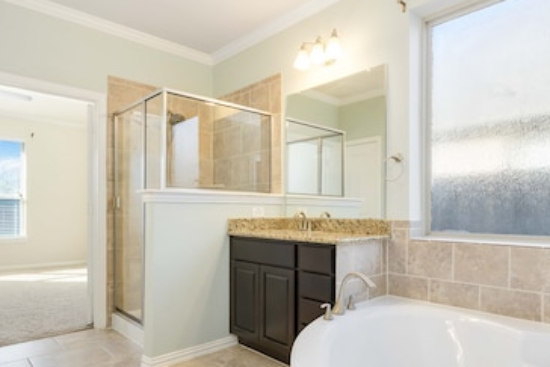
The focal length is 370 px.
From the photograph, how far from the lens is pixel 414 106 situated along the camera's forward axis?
233 cm

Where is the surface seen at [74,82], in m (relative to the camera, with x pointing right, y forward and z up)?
(-1.62, 3.29, 0.81)

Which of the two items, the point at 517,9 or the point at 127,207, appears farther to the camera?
the point at 127,207

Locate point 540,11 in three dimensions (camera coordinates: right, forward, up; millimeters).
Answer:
(1409, 1967, 899)

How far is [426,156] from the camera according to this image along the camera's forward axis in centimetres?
234

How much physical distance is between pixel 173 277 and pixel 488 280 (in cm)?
193

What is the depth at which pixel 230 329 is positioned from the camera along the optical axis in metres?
2.75

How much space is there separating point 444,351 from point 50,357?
2547 millimetres

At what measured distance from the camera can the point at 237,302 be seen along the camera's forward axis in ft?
8.88

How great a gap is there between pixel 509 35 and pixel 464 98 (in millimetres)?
385

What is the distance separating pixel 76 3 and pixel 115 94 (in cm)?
70

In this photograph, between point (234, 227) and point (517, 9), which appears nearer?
point (517, 9)

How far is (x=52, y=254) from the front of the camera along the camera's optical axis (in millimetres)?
6522

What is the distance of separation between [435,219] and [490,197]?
1.12 ft

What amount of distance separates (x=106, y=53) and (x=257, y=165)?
1.61 m

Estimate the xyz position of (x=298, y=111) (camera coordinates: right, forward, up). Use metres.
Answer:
(0.21, 3.10, 0.57)

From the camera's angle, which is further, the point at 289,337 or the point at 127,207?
the point at 127,207

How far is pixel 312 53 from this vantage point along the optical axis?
289 cm

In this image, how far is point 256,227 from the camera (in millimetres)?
2942

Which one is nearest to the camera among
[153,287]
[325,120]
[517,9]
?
[517,9]

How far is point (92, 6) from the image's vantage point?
10.6 feet

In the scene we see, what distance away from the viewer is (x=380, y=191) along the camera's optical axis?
94.4 inches

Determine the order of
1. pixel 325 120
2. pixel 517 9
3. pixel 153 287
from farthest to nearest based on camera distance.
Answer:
pixel 325 120 → pixel 153 287 → pixel 517 9
